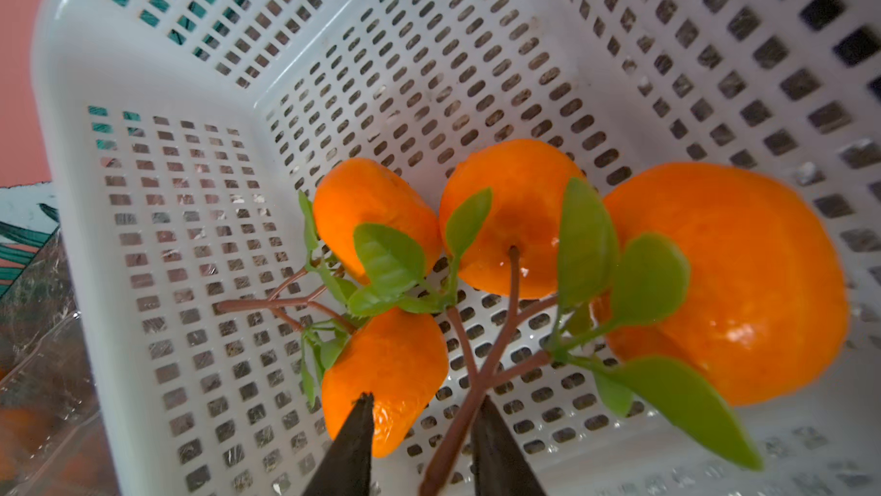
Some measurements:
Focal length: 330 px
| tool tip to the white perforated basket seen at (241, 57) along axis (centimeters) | 17.5 |
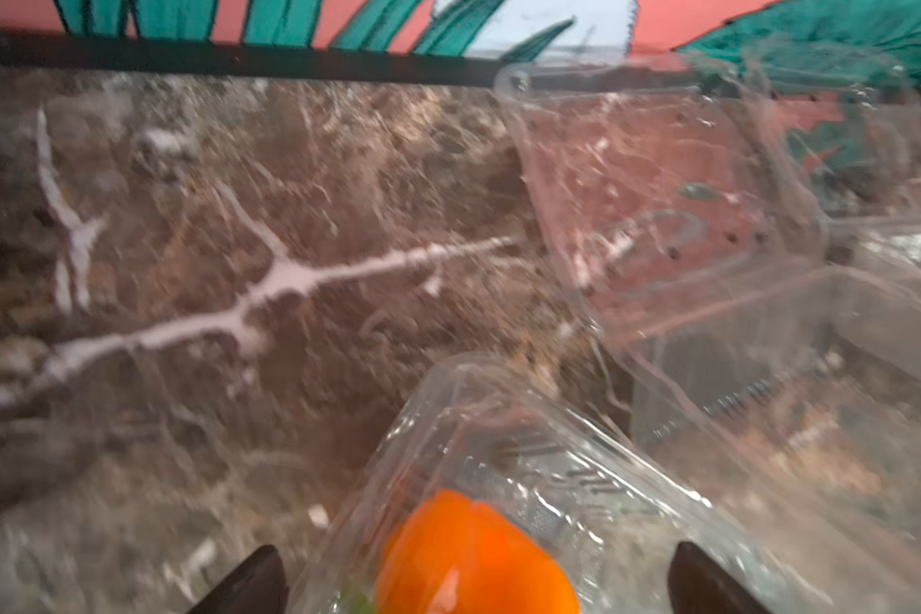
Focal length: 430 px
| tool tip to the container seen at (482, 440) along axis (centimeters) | 7.7 |
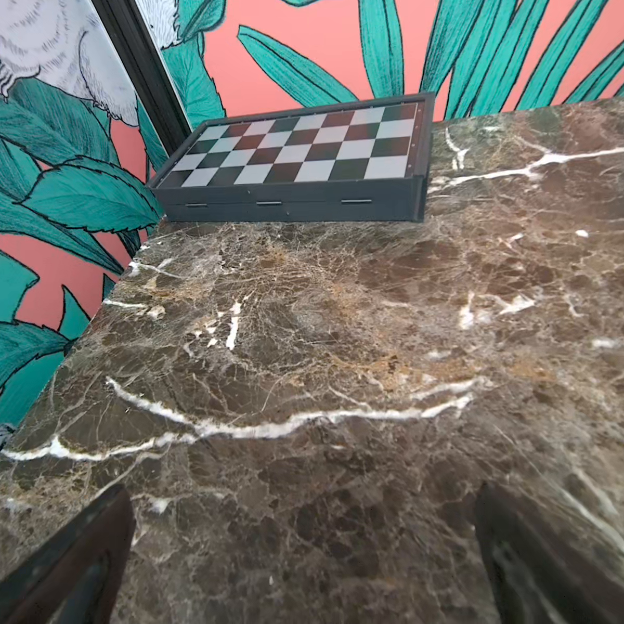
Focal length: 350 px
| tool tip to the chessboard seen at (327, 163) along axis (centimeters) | 23.5 |
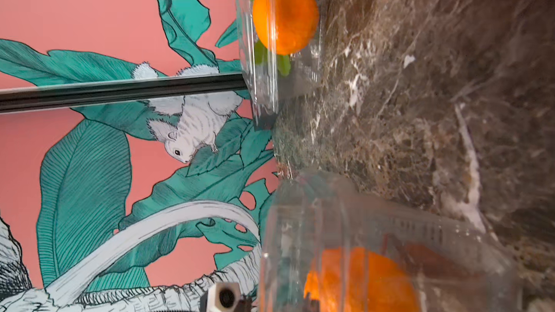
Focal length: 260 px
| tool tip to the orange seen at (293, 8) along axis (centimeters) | 19.9 |
